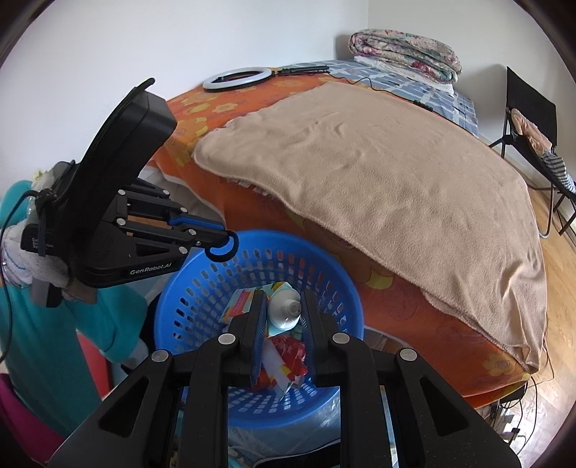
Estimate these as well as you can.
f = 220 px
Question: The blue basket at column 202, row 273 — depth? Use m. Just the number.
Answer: 0.297

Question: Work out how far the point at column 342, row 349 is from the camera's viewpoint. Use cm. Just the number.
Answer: 7.1

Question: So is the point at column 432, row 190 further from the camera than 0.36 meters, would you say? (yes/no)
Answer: no

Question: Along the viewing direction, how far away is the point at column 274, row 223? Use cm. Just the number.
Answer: 32.0

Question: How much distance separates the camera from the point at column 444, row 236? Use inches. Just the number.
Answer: 8.5

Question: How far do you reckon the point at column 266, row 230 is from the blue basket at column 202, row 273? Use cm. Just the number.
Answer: 11.1

